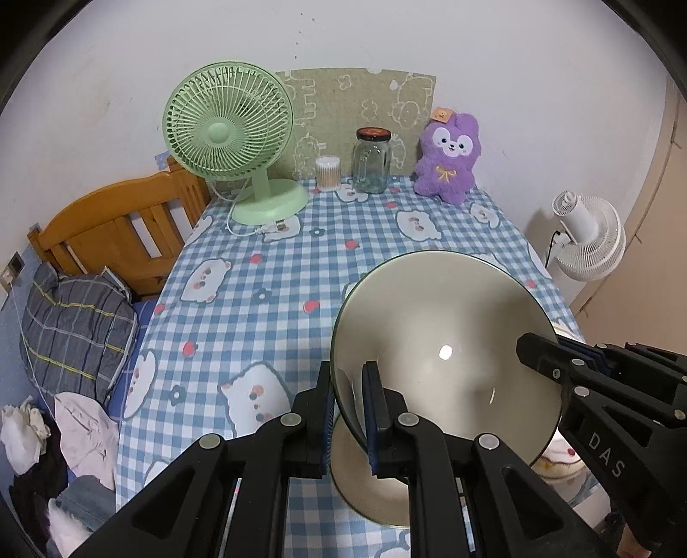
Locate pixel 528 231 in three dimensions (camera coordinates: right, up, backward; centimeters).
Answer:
(65.4, 24.8, -76.3)

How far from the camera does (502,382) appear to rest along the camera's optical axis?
141 millimetres

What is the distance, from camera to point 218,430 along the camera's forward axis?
0.249m

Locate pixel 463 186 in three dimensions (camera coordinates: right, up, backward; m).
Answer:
(0.259, 0.251, -0.507)

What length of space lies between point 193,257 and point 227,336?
0.205 m

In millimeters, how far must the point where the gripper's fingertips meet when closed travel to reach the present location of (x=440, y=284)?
75

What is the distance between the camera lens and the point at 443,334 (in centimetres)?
16.1

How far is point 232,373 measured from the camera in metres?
0.296

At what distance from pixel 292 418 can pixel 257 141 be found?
39.1cm

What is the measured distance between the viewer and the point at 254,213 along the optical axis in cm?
48.2

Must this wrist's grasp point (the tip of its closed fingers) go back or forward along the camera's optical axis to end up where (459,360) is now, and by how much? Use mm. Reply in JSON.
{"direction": "forward", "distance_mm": 28}

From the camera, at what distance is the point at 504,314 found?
14.1 cm

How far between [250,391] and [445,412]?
0.731 ft

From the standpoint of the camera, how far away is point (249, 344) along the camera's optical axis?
1.057 ft

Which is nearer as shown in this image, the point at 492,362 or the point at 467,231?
the point at 492,362

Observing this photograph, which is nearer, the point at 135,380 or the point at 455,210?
the point at 135,380

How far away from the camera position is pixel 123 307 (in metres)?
0.651

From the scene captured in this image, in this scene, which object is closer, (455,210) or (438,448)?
(438,448)

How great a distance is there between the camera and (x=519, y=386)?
12.7 cm

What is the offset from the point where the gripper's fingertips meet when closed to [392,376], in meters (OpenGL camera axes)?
(0.028, -0.011, -0.022)

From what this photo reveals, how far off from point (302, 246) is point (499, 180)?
1.989 ft

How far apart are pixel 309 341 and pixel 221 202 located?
44.3 centimetres

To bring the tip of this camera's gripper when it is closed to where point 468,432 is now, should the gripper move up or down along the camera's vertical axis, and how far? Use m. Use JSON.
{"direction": "down", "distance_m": 0.048}

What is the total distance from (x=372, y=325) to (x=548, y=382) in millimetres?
106

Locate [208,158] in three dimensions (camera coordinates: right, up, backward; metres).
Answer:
(-0.216, 0.223, -0.330)

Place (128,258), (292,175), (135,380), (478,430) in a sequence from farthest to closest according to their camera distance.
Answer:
(128,258)
(292,175)
(135,380)
(478,430)

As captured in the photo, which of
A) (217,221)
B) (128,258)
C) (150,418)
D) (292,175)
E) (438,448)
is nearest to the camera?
(438,448)
